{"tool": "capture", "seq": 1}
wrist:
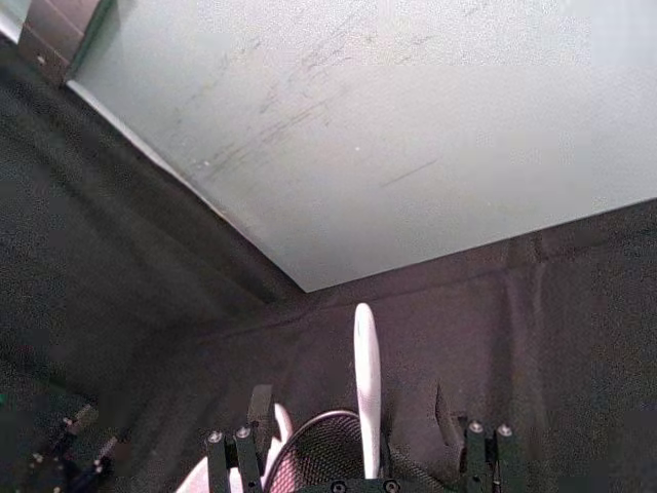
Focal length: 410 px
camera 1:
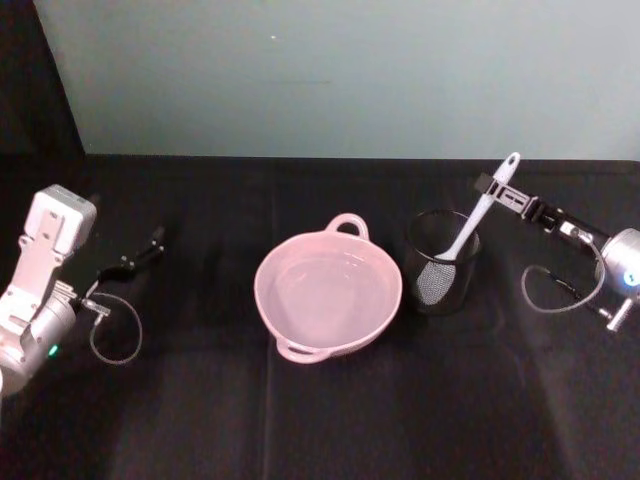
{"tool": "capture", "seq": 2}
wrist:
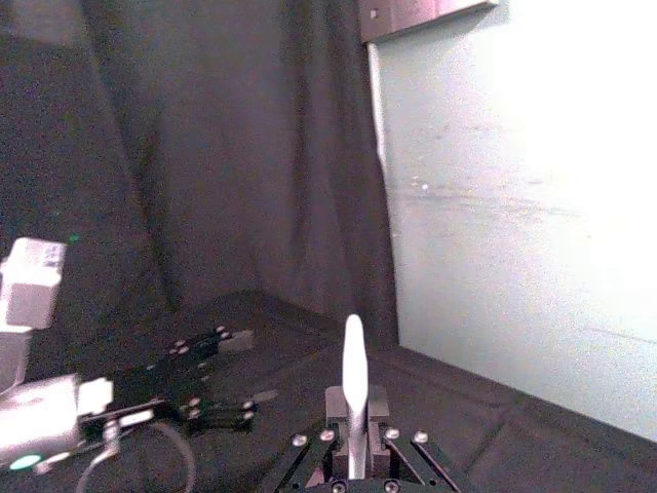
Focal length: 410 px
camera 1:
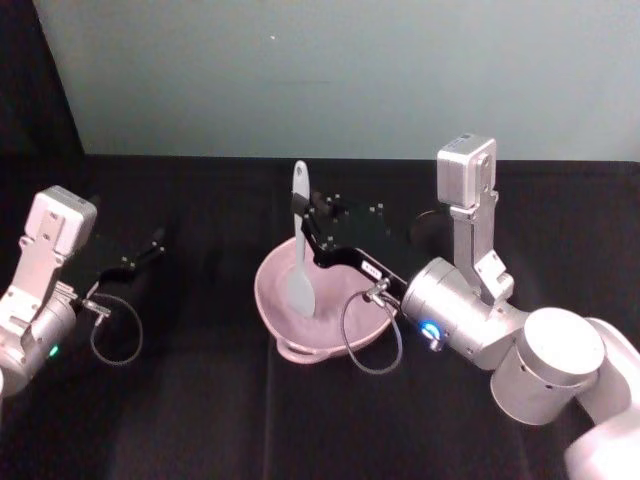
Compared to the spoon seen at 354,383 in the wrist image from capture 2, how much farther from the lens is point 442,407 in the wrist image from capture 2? Roughly 30.6 cm.
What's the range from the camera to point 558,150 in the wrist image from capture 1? I'd estimate 63.2 cm.
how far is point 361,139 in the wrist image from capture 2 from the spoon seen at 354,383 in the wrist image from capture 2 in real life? They're about 76.7 cm apart.
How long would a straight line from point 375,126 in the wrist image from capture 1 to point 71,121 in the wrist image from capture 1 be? Roughly 62.6 cm in a straight line.
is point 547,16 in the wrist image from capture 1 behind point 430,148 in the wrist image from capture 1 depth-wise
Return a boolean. False
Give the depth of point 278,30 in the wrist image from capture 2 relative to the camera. 77.4 cm from the camera.
